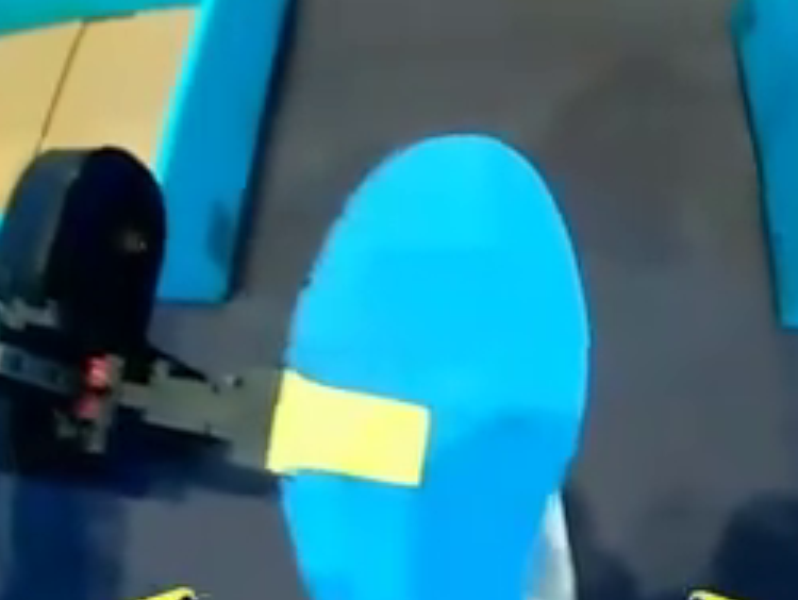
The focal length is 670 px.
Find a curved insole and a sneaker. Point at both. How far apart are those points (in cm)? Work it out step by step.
Curved insole: at (445, 292), depth ≈ 20.0 cm
Sneaker: at (550, 588), depth ≈ 31.5 cm
Gap in the image plane ≈ 14.2 cm
Depth gap = 31.5 - 20.0 = 11.5 cm
Distance = √(gap in the image plane² + depth gap²) = √(14.2² + 11.5²) = 18.3 cm
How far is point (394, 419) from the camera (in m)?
0.179
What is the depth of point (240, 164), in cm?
47.2
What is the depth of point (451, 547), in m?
0.184
